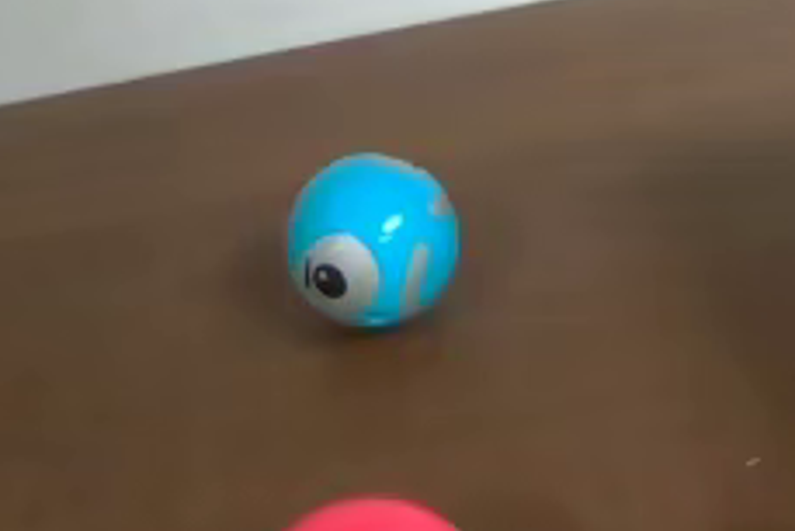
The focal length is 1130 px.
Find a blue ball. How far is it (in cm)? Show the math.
Location: (369, 220)
Edge pixels: (296, 203), (448, 279)
Size in the image = sqrt((448 - 296)**2 + (279 - 203)**2) = 170 px
Real size ~ 5.8 cm
Distance = focal length * real size / size in the image = 1130 * 5.8 / 170 = 38.6 cm
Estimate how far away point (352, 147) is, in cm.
51.6
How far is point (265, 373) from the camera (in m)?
0.389
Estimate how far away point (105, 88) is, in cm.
62.8
